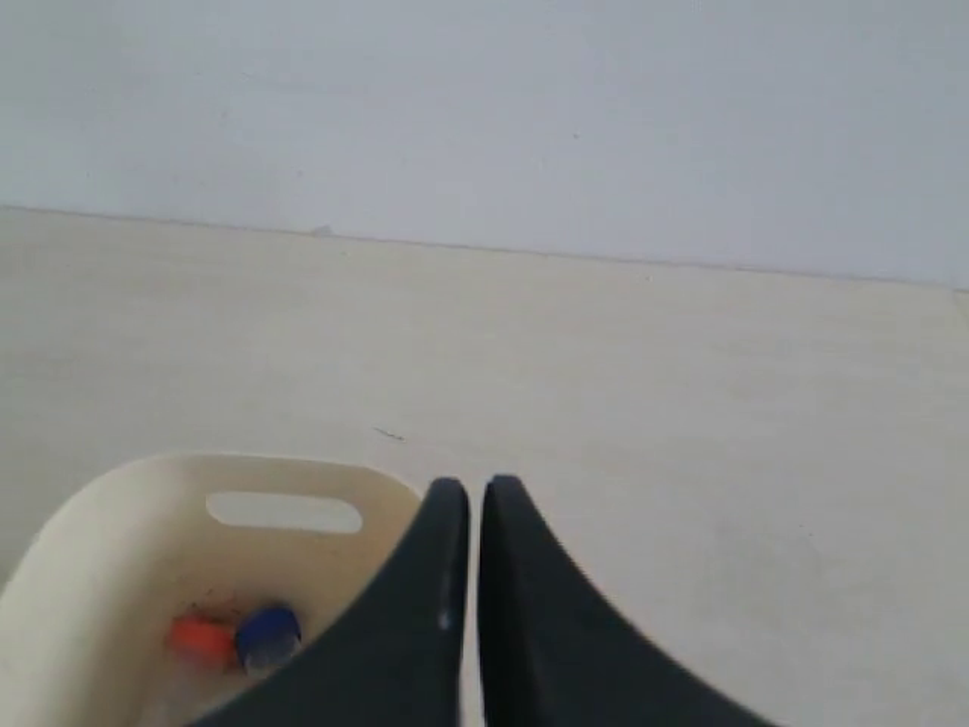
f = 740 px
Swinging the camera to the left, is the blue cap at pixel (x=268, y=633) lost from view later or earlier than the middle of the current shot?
later
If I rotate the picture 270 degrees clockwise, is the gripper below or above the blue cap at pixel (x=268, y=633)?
above
